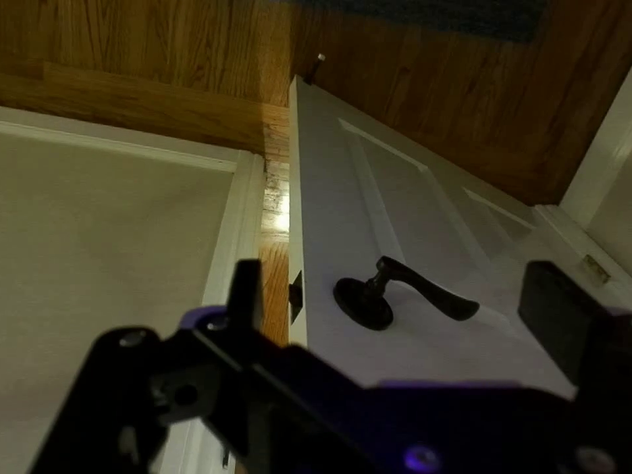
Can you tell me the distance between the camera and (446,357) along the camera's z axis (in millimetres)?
460

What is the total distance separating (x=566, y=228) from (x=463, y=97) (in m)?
0.455

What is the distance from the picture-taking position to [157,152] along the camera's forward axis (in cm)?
121.8

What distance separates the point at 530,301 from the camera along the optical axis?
0.522ft

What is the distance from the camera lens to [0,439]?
1.699ft

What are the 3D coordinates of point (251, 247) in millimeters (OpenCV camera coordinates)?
(-128, 20, 949)

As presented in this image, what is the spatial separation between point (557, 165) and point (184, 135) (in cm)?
105.3

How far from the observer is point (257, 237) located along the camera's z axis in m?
1.003

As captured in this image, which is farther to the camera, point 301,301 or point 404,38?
point 404,38

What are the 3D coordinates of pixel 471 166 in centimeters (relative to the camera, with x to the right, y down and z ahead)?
(44.3, -20.2, 138.9)

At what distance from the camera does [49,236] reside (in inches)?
32.84

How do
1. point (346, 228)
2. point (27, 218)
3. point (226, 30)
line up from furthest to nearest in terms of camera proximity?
point (226, 30) → point (27, 218) → point (346, 228)

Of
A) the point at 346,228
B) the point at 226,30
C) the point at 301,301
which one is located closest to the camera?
the point at 301,301

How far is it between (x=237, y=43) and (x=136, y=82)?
0.923ft

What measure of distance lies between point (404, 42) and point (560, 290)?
3.934 ft

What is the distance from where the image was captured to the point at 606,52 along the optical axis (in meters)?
1.257

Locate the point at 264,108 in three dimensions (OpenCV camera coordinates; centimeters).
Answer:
(-13.8, -34.3, 128.3)

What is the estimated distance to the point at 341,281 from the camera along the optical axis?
470 mm

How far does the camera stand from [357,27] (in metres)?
1.194

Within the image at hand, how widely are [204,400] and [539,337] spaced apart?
0.104 metres

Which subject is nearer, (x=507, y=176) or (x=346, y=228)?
(x=346, y=228)

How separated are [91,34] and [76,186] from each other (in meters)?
0.422

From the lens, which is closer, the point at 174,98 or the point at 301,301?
the point at 301,301
